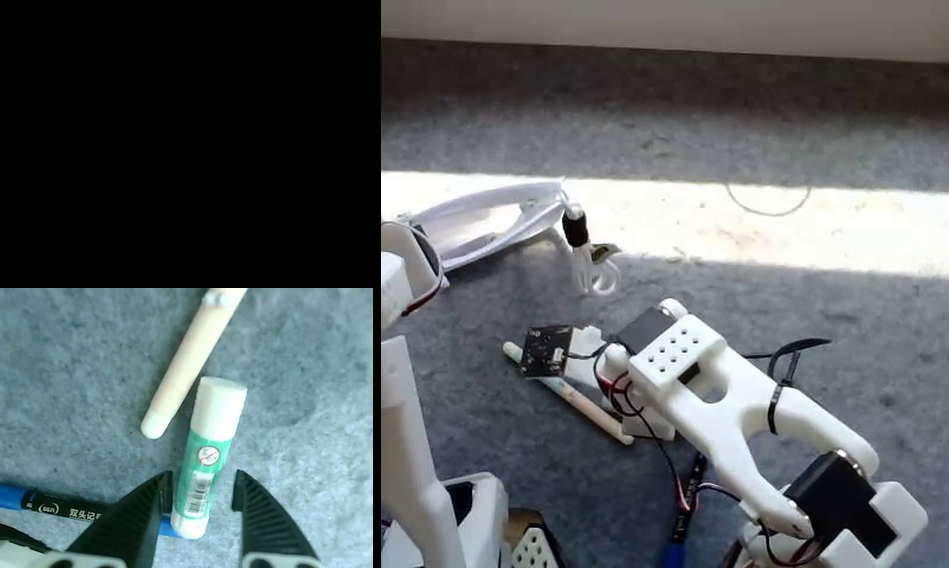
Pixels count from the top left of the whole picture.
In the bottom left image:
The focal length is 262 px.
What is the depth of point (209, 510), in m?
0.14
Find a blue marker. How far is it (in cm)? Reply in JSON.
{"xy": [34, 502], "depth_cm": 14.5}
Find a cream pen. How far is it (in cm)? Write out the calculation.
Pixel: (186, 363)
Opposite edges: (176, 350), (203, 366)
Apparent size = √((203 − 176)² + (366 − 350)²) = 31 px
Real size ≈ 1.2 cm
Distance = focal length × real size / apparent size = 262 × 1.2 / 31 = 10.1 cm
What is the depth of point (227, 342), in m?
0.11
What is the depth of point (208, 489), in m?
0.12
